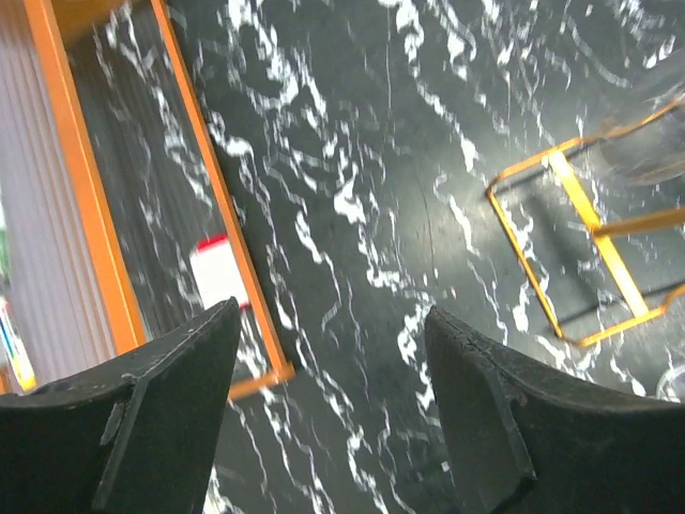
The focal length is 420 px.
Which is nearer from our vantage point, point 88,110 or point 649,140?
point 649,140

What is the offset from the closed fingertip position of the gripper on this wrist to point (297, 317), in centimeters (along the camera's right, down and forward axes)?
(-3.6, 3.9, 27.5)

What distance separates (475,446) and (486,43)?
0.41m

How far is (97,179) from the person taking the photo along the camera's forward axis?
1.016ft

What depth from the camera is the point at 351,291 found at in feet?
1.36

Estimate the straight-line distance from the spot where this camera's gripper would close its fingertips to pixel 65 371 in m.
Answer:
0.26

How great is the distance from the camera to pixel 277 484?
41.7 cm

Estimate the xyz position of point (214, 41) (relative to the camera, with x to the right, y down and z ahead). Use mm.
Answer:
(-135, -245, 467)

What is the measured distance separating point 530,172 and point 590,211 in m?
0.07

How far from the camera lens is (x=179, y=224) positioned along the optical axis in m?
0.46

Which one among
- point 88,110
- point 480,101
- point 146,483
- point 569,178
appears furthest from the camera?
point 88,110

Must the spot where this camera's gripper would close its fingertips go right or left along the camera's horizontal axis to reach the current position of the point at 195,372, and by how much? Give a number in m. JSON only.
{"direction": "left", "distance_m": 0.032}

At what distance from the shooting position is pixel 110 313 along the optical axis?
289mm

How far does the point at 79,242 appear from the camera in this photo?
0.32 meters

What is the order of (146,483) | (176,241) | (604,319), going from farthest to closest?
(176,241)
(604,319)
(146,483)

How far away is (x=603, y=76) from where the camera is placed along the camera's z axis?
378 millimetres

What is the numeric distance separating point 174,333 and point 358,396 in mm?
323

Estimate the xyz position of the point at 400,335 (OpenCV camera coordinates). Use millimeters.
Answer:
(63, 72, 401)

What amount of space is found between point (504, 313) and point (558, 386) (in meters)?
0.33

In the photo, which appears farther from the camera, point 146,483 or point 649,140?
point 649,140

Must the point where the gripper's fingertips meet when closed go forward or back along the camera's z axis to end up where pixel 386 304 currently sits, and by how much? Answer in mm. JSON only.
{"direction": "forward", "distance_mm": 256}

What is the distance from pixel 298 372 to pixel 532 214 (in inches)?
10.60

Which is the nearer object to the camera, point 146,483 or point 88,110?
point 146,483

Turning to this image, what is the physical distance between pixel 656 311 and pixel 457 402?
35.0 cm

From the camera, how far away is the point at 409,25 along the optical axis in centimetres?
42.0

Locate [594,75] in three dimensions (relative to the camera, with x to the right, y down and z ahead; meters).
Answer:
(0.238, -0.169, 0.380)

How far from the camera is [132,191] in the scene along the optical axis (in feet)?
1.55
